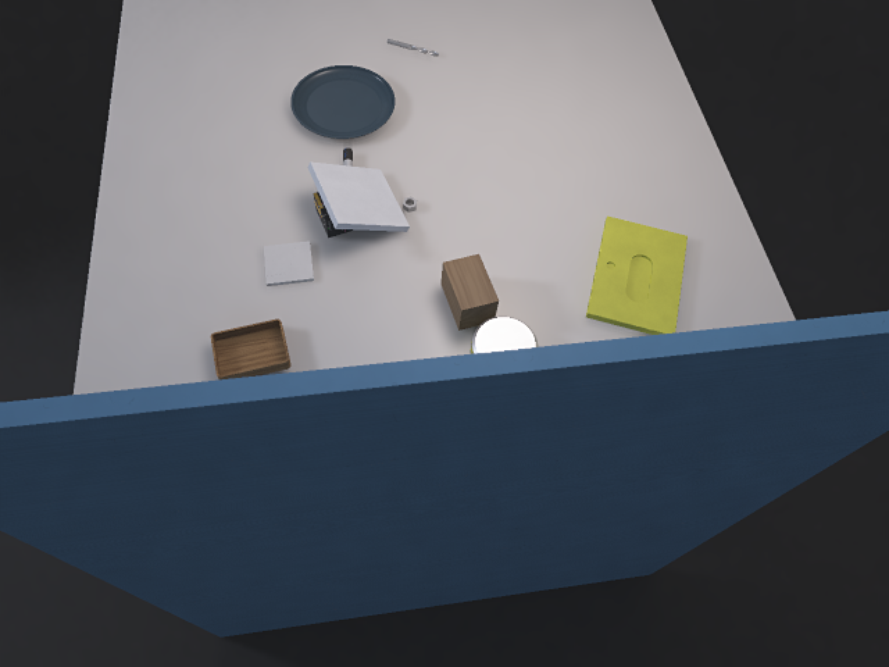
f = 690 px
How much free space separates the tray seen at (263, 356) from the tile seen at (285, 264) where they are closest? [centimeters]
6.5

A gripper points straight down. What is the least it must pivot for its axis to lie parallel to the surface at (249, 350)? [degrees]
90

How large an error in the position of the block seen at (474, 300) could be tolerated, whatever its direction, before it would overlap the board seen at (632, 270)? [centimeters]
12.6

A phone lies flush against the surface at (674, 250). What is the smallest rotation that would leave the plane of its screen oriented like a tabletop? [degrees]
0

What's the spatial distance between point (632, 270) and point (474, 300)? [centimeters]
25.2

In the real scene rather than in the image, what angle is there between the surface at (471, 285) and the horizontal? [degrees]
0

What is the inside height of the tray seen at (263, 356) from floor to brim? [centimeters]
1.6

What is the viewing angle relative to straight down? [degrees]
30

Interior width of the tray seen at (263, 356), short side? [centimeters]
6.1

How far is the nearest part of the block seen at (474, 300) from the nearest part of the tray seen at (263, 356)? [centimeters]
22.2

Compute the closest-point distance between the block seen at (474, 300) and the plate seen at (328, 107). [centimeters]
29.0

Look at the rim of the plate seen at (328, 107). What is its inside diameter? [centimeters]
15.9

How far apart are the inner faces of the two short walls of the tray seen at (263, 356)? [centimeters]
8.5

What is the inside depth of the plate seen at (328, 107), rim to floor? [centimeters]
1.0

